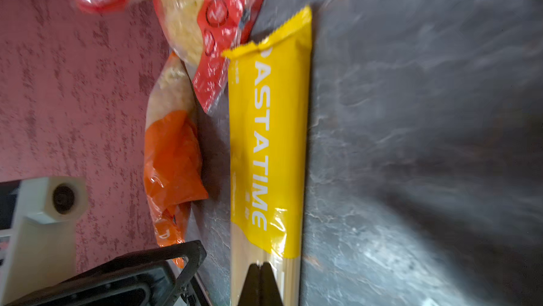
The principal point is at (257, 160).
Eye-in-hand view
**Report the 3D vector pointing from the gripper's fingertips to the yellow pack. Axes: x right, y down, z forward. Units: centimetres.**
(0.9, -10.5, 4.0)

